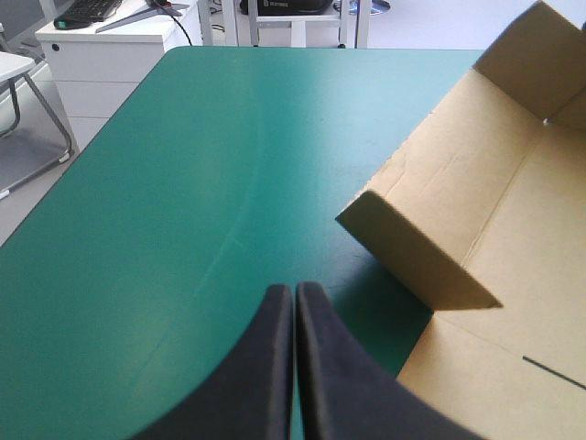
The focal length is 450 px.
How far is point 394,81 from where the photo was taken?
627mm

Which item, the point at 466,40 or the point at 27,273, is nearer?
the point at 27,273

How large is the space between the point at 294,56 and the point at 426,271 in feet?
1.640

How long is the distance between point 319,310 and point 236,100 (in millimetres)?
518

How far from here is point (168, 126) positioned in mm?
540

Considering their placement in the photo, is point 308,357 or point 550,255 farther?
point 550,255

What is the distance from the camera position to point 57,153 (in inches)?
71.75

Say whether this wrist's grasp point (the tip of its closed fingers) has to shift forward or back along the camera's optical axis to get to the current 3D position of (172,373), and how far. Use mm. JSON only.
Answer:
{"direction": "forward", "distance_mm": 169}

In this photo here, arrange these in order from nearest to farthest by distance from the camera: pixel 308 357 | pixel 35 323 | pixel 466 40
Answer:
pixel 308 357, pixel 35 323, pixel 466 40

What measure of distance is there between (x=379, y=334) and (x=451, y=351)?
0.153ft

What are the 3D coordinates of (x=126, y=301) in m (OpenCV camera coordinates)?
(-0.119, 0.076, 0.335)

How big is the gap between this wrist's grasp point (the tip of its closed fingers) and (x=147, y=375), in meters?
0.208

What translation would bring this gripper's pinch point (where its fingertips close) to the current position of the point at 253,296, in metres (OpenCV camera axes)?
(-0.028, 0.042, 0.216)

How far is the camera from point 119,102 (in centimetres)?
148.1

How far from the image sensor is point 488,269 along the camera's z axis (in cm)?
34.6

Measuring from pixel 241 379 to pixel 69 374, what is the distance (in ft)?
0.874

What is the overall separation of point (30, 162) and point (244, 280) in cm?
173.2

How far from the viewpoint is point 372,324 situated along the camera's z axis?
315 millimetres

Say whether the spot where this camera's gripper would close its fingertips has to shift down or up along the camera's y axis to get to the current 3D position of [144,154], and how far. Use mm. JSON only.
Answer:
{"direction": "up", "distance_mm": 78}

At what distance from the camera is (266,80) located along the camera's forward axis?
63.9 cm

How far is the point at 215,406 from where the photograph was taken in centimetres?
6.6

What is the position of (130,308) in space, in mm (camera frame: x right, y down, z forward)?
(-115, 80, 330)

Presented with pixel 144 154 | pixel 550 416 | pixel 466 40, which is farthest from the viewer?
pixel 466 40

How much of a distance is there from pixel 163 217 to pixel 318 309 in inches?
13.00

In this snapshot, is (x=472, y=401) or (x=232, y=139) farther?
(x=232, y=139)

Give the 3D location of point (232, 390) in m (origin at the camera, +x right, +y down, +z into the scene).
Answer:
(-0.009, 0.030, 0.071)

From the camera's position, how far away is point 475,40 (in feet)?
7.986
